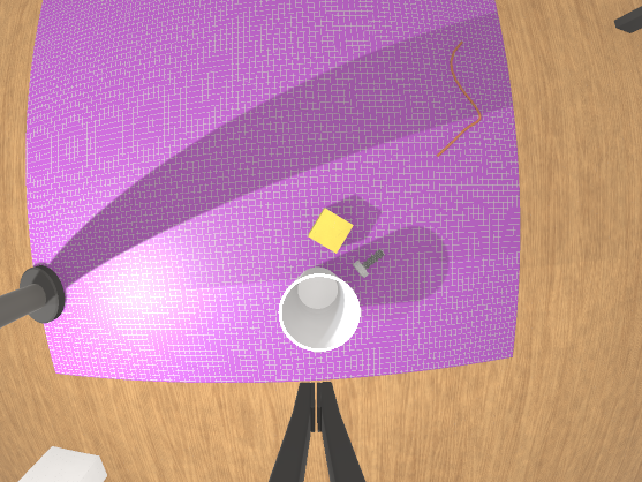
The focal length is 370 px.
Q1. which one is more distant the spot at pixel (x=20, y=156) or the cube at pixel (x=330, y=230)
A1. The spot at pixel (x=20, y=156)

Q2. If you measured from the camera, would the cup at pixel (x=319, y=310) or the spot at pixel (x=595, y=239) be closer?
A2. The cup at pixel (x=319, y=310)

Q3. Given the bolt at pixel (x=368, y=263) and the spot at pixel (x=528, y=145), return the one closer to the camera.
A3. The bolt at pixel (x=368, y=263)

